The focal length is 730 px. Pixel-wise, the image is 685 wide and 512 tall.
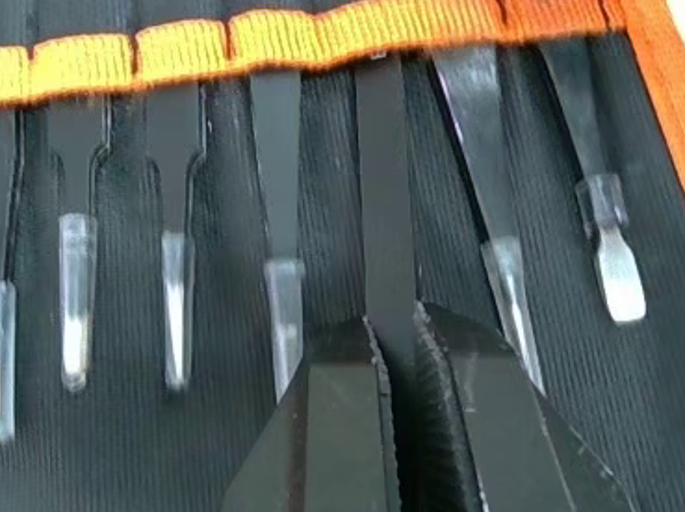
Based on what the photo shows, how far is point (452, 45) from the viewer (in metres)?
0.122

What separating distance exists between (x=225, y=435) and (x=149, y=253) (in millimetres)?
31

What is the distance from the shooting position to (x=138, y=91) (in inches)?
4.79

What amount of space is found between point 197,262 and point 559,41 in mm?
70

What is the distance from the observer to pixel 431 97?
12.2 centimetres

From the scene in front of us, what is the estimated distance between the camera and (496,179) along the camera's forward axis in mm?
117

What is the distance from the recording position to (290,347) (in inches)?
4.37

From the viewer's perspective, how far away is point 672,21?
124 millimetres

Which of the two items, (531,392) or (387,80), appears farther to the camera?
(387,80)

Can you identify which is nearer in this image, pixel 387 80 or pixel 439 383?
pixel 439 383

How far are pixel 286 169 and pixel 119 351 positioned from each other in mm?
38

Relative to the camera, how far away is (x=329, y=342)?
0.285 feet

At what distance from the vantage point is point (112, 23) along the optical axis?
124mm

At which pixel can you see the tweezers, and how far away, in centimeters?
(383, 180), 11.7 centimeters

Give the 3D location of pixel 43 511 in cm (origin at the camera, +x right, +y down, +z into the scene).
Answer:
(-4.4, 3.8, 10.7)

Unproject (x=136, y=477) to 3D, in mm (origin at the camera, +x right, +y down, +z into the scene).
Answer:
(-31, 33, 108)

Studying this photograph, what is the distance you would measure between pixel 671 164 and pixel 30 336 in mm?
105
